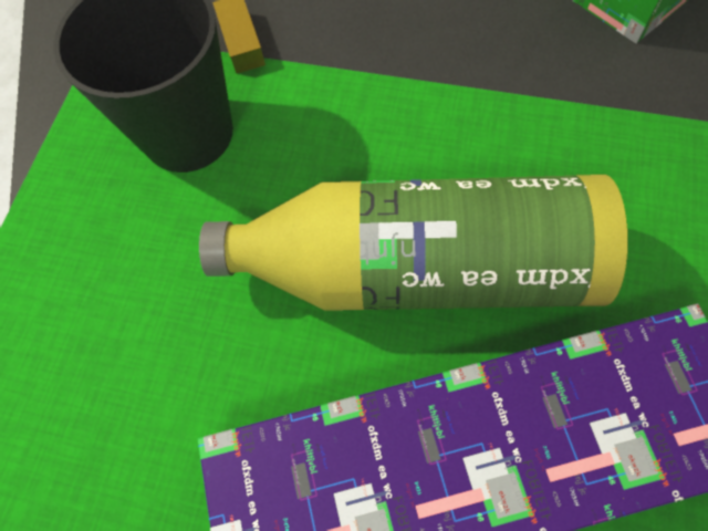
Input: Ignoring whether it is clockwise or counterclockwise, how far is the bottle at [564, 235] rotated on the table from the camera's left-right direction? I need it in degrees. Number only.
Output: 0
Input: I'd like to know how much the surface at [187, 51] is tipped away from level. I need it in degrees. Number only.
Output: 82
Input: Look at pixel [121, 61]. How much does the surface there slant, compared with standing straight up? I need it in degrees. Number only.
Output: 8
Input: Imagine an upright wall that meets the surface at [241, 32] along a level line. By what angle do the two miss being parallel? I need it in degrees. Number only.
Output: 90
